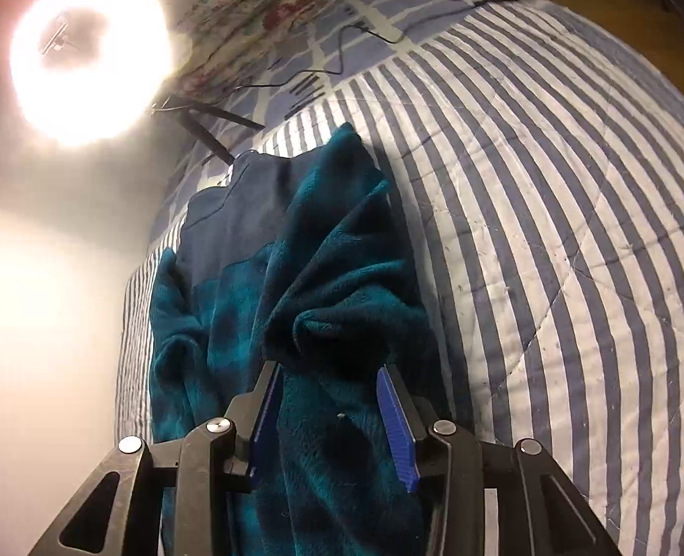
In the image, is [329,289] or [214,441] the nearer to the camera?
[214,441]

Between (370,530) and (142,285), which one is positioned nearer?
(370,530)

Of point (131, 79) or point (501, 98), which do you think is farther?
point (131, 79)

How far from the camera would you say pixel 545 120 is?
0.174m

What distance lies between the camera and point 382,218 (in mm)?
198

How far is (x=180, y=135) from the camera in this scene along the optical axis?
0.864 metres

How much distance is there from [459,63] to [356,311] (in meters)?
0.299

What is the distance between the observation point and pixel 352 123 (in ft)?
1.029

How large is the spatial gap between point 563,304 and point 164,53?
0.626 meters

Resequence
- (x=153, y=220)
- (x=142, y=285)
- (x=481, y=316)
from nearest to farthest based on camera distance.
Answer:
1. (x=481, y=316)
2. (x=142, y=285)
3. (x=153, y=220)

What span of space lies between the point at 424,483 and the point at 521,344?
114 millimetres

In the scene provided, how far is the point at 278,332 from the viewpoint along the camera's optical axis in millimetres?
168

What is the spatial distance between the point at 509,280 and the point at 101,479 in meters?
0.201

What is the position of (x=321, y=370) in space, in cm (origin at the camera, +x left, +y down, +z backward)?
(1.1, 5.1, -16.1)

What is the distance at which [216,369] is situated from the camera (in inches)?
10.44

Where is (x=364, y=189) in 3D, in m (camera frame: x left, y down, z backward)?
(-0.017, -0.067, -0.220)

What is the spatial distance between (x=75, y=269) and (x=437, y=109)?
77.4 cm

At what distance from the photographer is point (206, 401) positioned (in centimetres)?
24.1

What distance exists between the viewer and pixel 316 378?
6.32 inches

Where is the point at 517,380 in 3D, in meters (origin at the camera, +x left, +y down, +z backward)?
(-0.095, 0.054, -0.135)

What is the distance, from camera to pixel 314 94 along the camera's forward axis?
1.384ft

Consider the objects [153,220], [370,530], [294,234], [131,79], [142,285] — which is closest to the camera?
[370,530]

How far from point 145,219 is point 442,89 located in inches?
31.10
